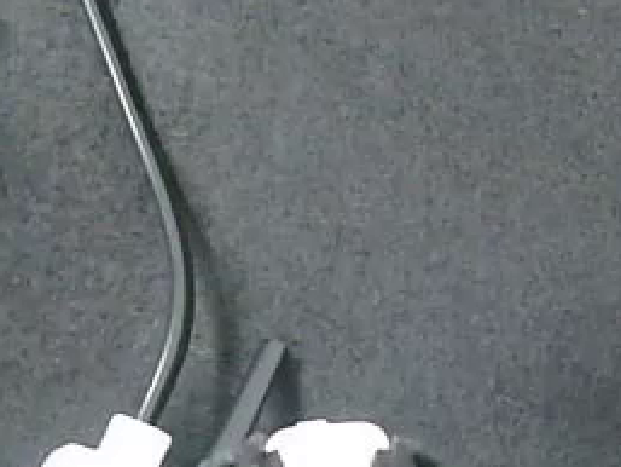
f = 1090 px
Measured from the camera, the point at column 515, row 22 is 22.0 centimeters away.
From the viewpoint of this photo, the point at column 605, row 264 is 20.4 centimeters away.
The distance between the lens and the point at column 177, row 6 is 22.9 centimeters.
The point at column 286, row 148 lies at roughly 21.8 centimeters from the camera.
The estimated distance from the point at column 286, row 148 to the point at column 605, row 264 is 6.6 centimeters.
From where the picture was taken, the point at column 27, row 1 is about 23.3 centimeters away.
